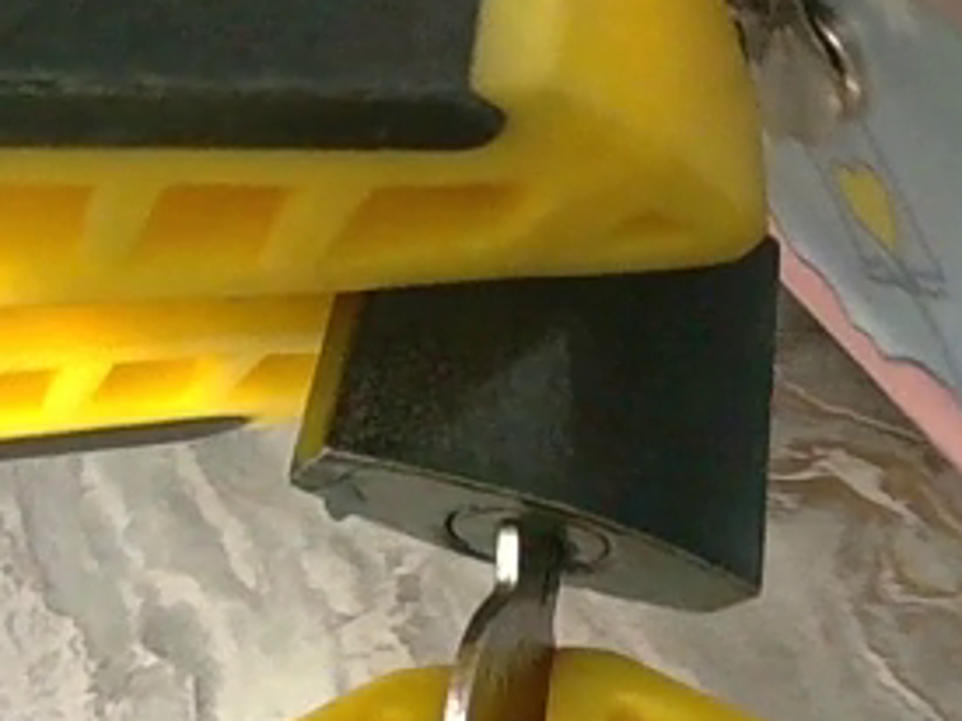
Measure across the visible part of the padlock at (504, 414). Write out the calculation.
Physical span ≈ 3.1 cm
Opposite edges: (313, 404), (767, 429)
Apparent span = √((767 - 313)² + (429 - 404)²) = 455 px
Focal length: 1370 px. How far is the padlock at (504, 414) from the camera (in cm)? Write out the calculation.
Depth = focal length × physical span / apparent span = 1370 × 3.1 / 455 = 9.3 cm
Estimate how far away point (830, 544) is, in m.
0.140
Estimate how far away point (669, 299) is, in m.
0.091
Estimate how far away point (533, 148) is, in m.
0.070
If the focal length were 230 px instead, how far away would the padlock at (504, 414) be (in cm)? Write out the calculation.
Depth = focal length × physical span / apparent span = 230 × 3.1 / 455 = 1.6 cm
